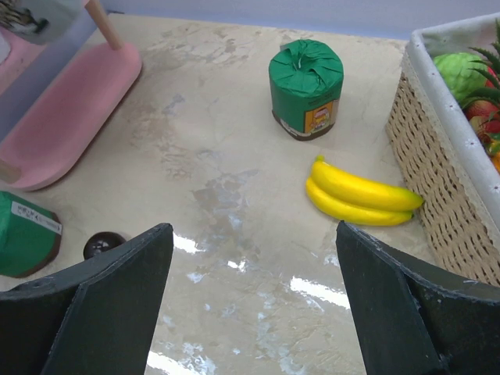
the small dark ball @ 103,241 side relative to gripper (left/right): left
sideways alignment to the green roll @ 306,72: right by 8 cm
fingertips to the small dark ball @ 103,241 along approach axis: 15 cm
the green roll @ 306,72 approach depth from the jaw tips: 35 cm
